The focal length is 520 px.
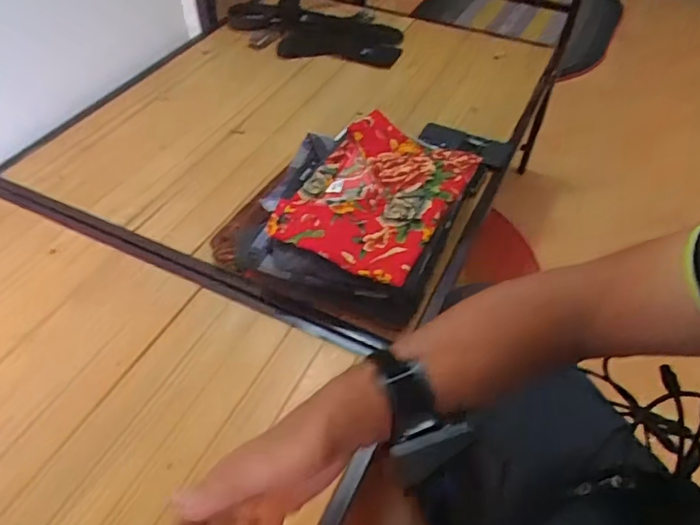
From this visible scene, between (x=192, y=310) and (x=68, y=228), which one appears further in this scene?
(x=68, y=228)

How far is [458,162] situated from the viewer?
795 mm

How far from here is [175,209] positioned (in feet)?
3.057

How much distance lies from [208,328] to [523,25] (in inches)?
77.83

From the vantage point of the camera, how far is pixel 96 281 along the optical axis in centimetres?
74.1

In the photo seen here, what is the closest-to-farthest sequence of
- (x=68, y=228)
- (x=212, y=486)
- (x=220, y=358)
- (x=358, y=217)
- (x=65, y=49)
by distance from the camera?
(x=212, y=486)
(x=220, y=358)
(x=358, y=217)
(x=68, y=228)
(x=65, y=49)

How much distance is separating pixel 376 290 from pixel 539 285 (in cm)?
26.6

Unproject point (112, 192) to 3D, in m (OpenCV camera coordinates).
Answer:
(-0.405, -0.119, 0.884)

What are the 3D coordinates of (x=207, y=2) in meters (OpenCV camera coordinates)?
(-0.342, -0.625, 1.244)

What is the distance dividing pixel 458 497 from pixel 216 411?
0.286 m

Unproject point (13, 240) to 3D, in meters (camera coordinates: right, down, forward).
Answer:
(-0.508, -0.033, 0.783)

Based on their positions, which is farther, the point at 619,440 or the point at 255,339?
the point at 255,339

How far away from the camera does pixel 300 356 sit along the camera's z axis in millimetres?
654

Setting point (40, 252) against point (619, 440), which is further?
point (40, 252)

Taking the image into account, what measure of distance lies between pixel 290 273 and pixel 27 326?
368 mm

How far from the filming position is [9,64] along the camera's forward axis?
1345mm

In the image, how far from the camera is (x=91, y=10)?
1.291m

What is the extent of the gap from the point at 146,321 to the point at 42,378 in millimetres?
134

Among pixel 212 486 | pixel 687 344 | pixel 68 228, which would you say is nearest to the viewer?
pixel 212 486

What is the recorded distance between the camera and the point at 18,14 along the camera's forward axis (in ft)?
4.099

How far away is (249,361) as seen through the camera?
650 mm

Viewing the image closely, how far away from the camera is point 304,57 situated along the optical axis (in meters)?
1.192

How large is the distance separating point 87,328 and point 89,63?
108.1 cm
